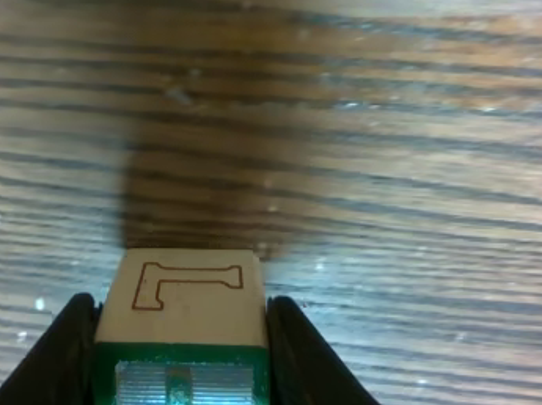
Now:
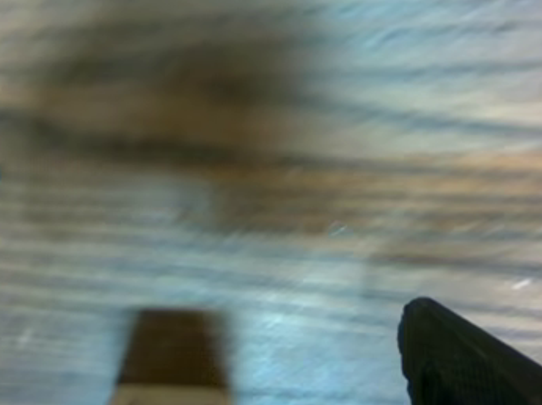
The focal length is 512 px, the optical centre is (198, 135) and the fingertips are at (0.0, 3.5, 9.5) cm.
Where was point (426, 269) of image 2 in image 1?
[448, 150]
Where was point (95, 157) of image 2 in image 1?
[73, 12]
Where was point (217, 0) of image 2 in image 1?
out of view
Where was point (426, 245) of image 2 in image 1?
[452, 123]
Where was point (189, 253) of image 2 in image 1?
[181, 128]
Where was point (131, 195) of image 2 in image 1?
[114, 58]
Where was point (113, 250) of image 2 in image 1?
[94, 121]
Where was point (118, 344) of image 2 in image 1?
[105, 226]
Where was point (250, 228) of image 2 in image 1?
[251, 99]
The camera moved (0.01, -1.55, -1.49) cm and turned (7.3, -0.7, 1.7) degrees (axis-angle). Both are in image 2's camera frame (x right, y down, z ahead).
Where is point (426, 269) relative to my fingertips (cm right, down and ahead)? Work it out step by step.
Same point in image 1: (448, 150)
Lens distortion: small
Corrected for the turn = (448, 150) rotated by (-7.3, 0.7, -1.7) degrees = (460, 208)
Disparity in y = 208 − 269 = -61 px
Pixels from centre = 208 − 135 = 73 px
Depth = (focal length × move down − pixels from centre × move ahead) ÷ disparity = (512 × (-1.55) − 73 × (-1.49)) ÷ (-61) = (-793.6 − (-108.77)) ÷ (-61) = -684.83 ÷ (-61) = 11.2 cm
Right of the camera = (x − centre x) × depth ÷ focal length = (426 − 198) × 11.2 ÷ 512 = 5.0 cm
Down from the camera = (y − centre y) × depth ÷ focal length = (269 − 135) × 11.2 ÷ 512 = 2.9 cm
From the fingertips = (right, down, depth) − fingertips = (5.0, 2.9, 11.2) − (0.0, 3.5, 9.5) = (5.0, -0.6, 1.7) cm
Between the fingers? no
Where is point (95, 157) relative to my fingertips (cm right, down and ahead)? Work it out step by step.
Same point in image 1: (73, 12)
Lens distortion: small
Corrected for the turn = (73, 12) rotated by (-7.3, 0.7, -1.7) degrees = (80, 83)
Disparity in y = 83 − 157 = -74 px
Pixels from centre = 83 − 135 = -52 px
Depth = (focal length × move down − pixels from centre × move ahead) ÷ disparity = (512 × (-1.55) − (-52) × (-1.49)) ÷ (-74) = (-793.6 − 77.48) ÷ (-74) = -871.08 ÷ (-74) = 11.8 cm
Right of the camera = (x − centre x) × depth ÷ focal length = (95 − 198) × 11.8 ÷ 512 = -2.4 cm
Down from the camera = (y − centre y) × depth ÷ focal length = (157 − 135) × 11.8 ÷ 512 = 0.5 cm
From the fingertips = (right, down, depth) − fingertips = (-2.4, 0.5, 11.8) − (0.0, 3.5, 9.5) = (-2.4, -3.0, 2.3) cm
Between the fingers? no
